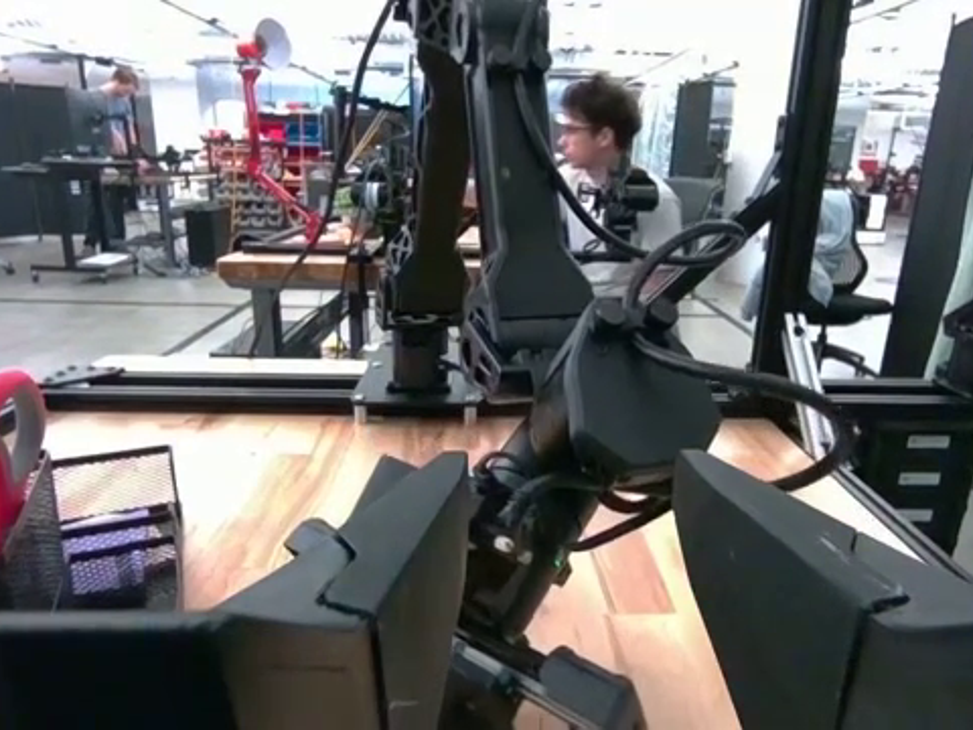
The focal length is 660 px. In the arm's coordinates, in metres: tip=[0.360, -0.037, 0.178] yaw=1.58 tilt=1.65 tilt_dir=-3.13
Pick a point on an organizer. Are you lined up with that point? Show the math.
Organizer: at (19, 580)
Where the gripper would land, going straight down: below the image
Error right in the image: about -0.211 m
Error up in the image: about 0.129 m
Image right, in the arm's axes = (cos(yaw), sin(yaw)) = (cos(1.58), sin(1.58)) = (-0.009, 1.000)
Image up, in the arm's axes = (-sin(yaw), cos(yaw)) = (-1.000, -0.009)
Move = error right * image right + error up * image up = -0.211 * (-0.009, 1.000) + 0.129 * (-1.000, -0.009) = (-0.127, -0.212) m
Target = tip + move = (0.360, -0.037) + (-0.127, -0.212) = (0.233, -0.249) m
Length of the move = sqrt((-0.127)^2 + (-0.212)^2) = 0.247 m
Lined up (within 0.02 m)? 0.247 >= 0.02, so no
